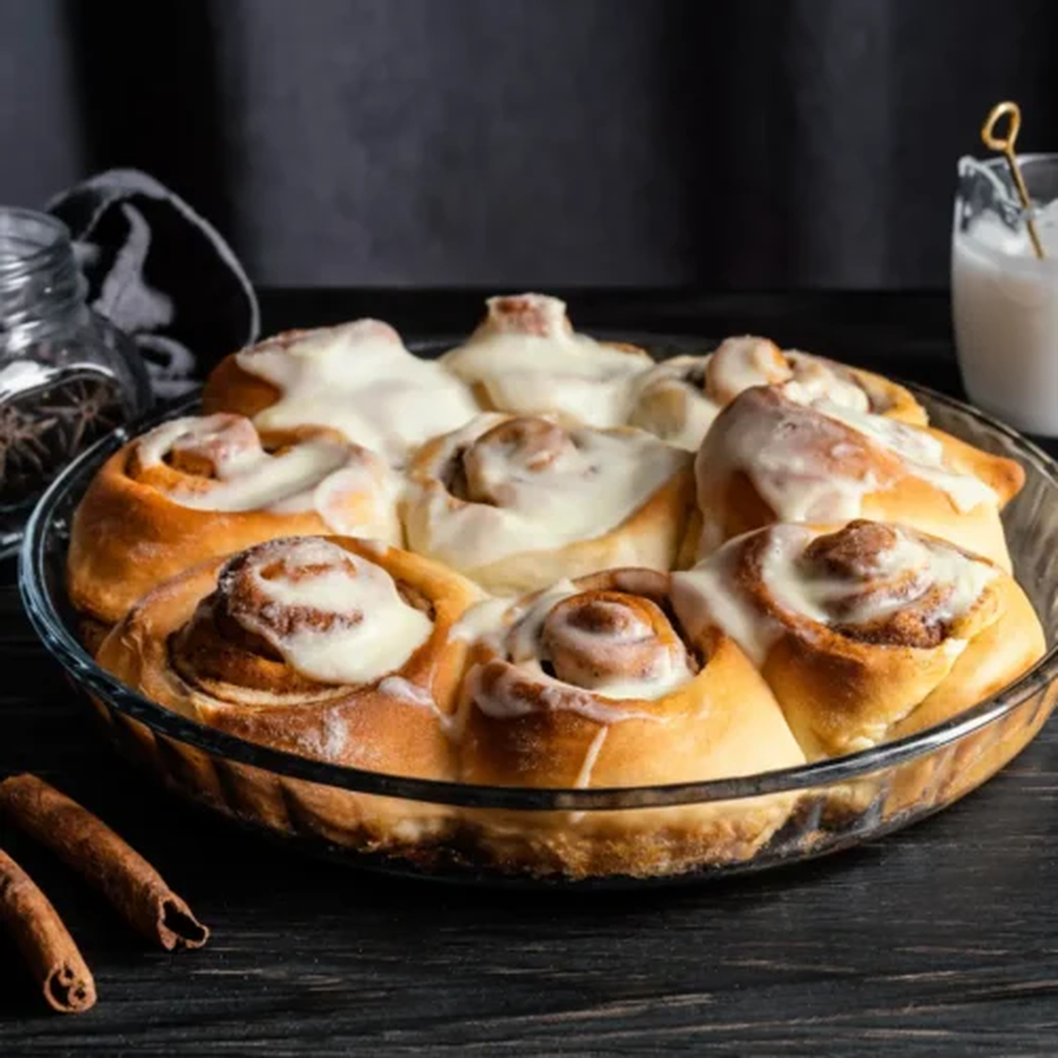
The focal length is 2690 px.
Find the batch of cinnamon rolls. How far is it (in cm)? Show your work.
Location: (551, 574)
Opposite edges: (68, 566), (1025, 599)
Size in the image = √((1025 − 68)² + (599 − 566)²) = 958 px
Physical size ≈ 26.3 cm
Distance from the camera = focal length × physical size ÷ size in the image = 2690 × 26.3 ÷ 958 = 73.8 cm
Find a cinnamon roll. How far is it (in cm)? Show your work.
Location: (312, 669)
Opposite edges: (134, 610), (451, 720)
Size in the image = √((451 − 134)² + (720 − 610)²) = 336 px
Physical size ≈ 8.8 cm
Distance from the camera = focal length × physical size ÷ size in the image = 2690 × 8.8 ÷ 336 = 70.5 cm
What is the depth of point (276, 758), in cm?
66.5
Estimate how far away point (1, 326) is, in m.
0.911
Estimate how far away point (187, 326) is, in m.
1.092
